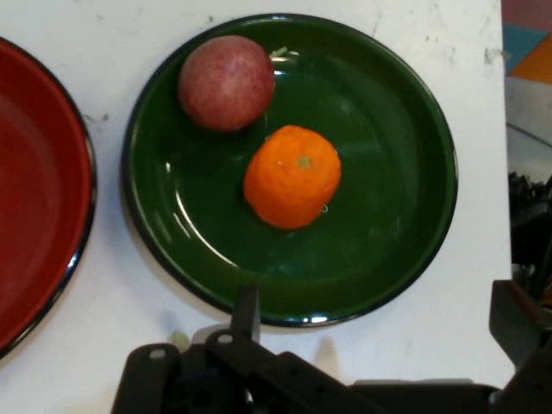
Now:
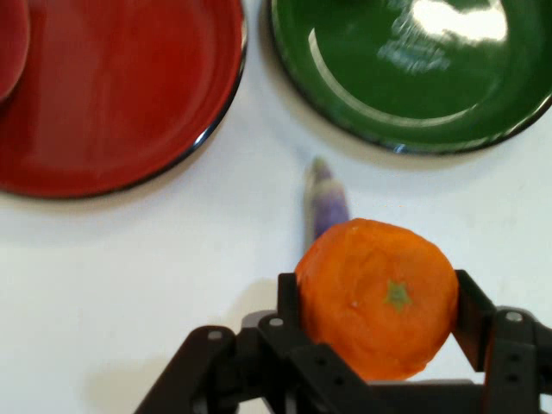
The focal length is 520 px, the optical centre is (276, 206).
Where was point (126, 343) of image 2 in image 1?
out of view
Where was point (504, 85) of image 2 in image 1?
[390, 224]
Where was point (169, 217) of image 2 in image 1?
[2, 409]
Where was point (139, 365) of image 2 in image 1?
out of view
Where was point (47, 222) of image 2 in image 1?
out of view
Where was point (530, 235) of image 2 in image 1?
hidden
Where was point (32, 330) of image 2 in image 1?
out of view
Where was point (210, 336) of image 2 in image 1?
on the gripper
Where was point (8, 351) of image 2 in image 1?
out of view
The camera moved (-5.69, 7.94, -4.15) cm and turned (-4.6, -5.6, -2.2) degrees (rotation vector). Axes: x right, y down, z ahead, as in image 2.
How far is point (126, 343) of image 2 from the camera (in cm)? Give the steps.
Match in image 1: out of view, so can't triangulate
Estimated depth ≈ 34.9 cm
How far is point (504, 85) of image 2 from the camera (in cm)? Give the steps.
Match in image 1: (390, 224)
Lens distortion: small
Without the rotation = (390, 224) rotated by (4.6, 5.6, 2.2) degrees = (445, 188)
Parallax in y = 188 − 85 = 103 px
Pixels from centre = 188 − 206 = -18 px
Depth = (focal length × move down − pixels from centre × move ahead) / parallax = (520 × 7.94 − (-18) × (-4.15)) / 103 = (4128.8 − 74.7) / 103 = 4054.1 / 103 = 39.4 cm
